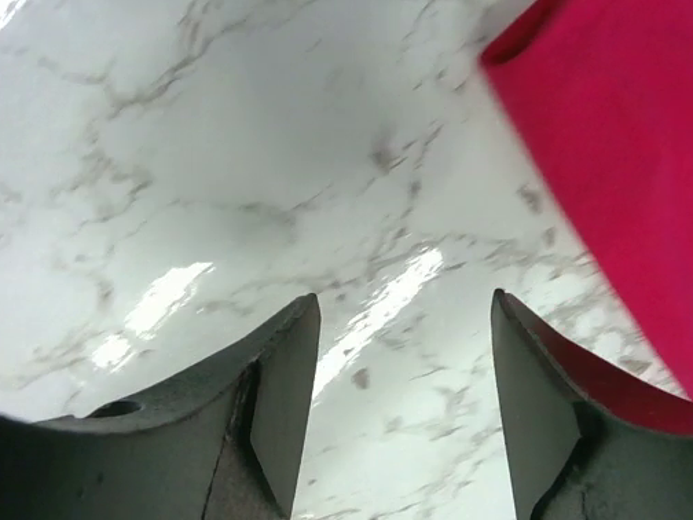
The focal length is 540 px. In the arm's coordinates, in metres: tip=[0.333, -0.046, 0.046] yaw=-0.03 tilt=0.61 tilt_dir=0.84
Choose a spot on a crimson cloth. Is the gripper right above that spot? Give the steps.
Crimson cloth: at (667, 87)
Going straight down, the gripper lands at: (358, 257)
Error right in the picture ≈ 0.123 m
Error up in the picture ≈ 0.048 m
Picture right, in the arm's axes = (cos(yaw), sin(yaw)) = (cos(-0.03), sin(-0.03)) = (1.000, -0.030)
Picture up, in the arm's axes = (-sin(yaw), cos(yaw)) = (0.030, 1.000)
Move = error right × picture right + error up × picture up = 0.123 × (1.000, -0.030) + 0.048 × (0.030, 1.000) = (0.124, 0.044) m
Target = tip + move = (0.333, -0.046) + (0.124, 0.044) = (0.457, -0.002) m
Length of the move = √(0.124² + 0.044²) = 0.132 m
Lined up (within 0.02 m)? 0.132 ≥ 0.02, so no
